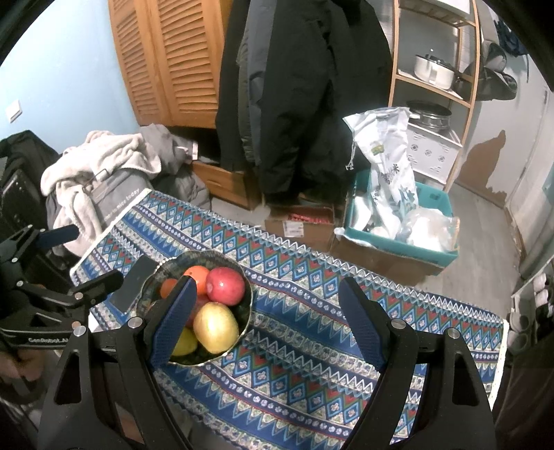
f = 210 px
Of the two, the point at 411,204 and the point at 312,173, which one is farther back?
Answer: The point at 312,173
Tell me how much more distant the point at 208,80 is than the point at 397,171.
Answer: 8.5 cm
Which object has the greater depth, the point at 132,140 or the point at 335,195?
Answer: The point at 335,195
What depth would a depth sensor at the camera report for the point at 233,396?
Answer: 25.3 cm
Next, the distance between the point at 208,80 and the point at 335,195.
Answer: 69.0 cm
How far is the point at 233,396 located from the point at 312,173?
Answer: 63.4 cm
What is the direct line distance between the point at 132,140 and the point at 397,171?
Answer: 84.8 cm
